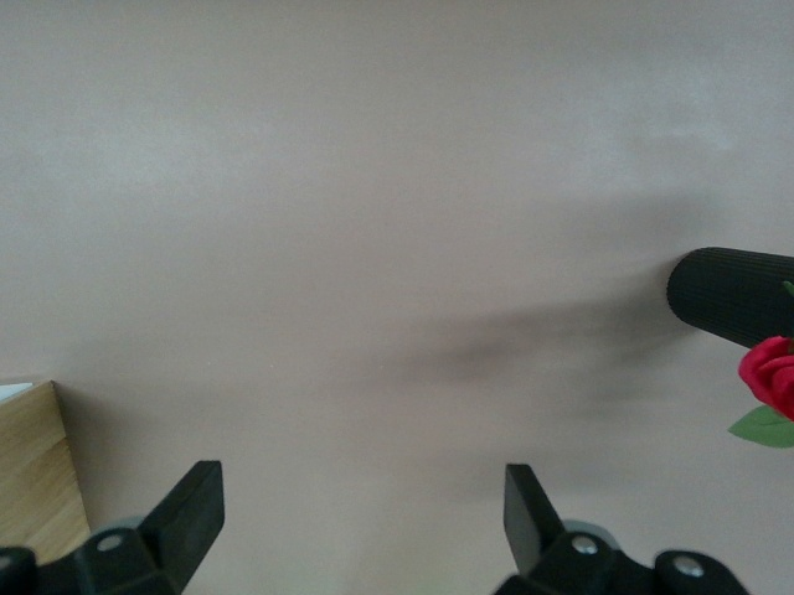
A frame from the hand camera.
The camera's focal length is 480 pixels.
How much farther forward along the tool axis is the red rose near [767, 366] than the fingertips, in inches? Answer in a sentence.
Moving straight along its axis, the tool tip reaches the level of the red rose near [767, 366] after 3.7 in.

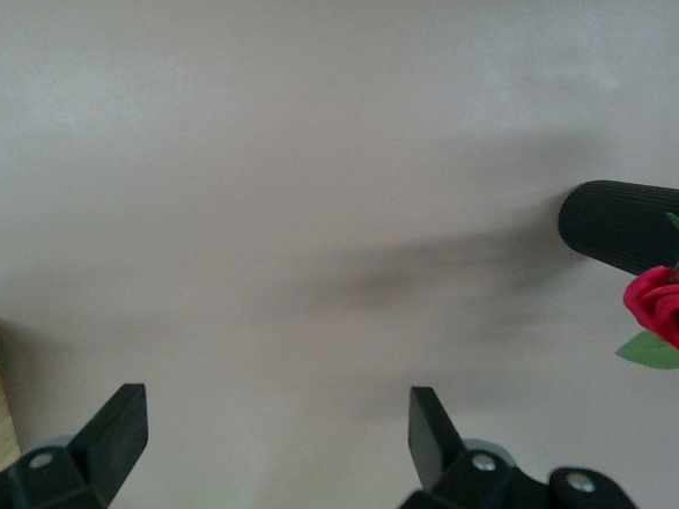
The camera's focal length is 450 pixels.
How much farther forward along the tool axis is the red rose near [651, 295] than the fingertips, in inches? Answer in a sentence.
Moving straight along its axis, the tool tip reaches the level of the red rose near [651, 295] after 3.5 in.

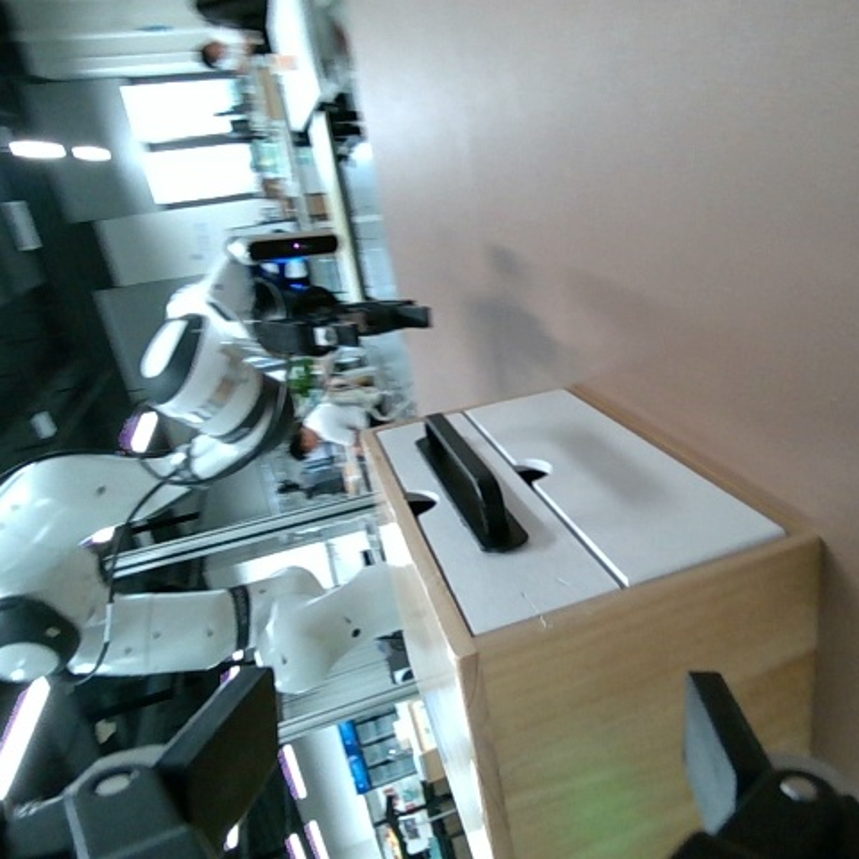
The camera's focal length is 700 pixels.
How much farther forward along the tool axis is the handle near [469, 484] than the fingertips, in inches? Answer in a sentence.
Moving straight along its axis, the tool tip reaches the level of the handle near [469, 484] after 10.5 in.

